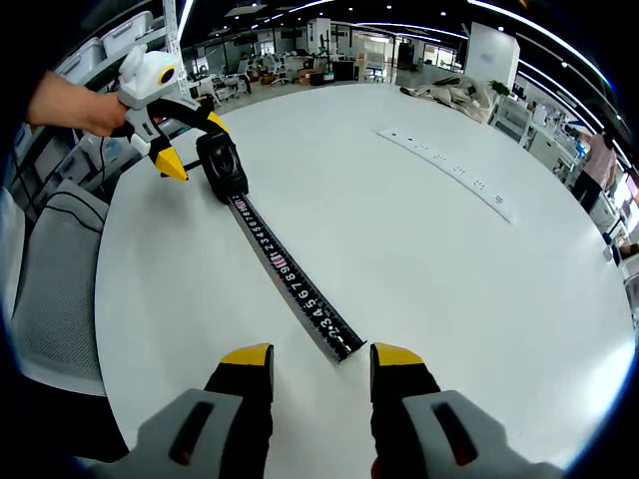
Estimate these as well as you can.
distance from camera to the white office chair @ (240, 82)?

326.0 cm.

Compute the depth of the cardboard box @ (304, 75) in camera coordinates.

347.0 cm.

